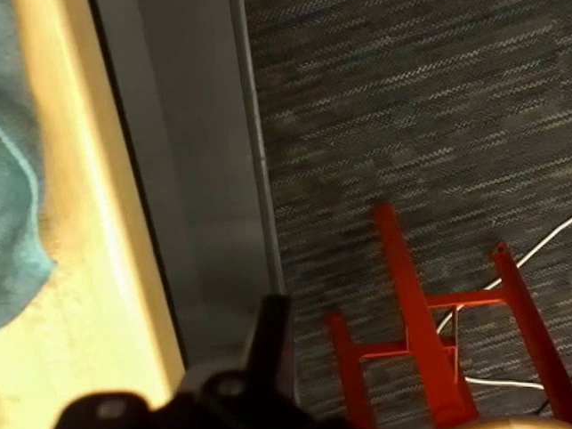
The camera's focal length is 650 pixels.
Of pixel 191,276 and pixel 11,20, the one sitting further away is pixel 191,276.
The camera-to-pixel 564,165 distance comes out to 1.36 metres.
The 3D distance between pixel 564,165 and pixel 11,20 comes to 1.31 metres.
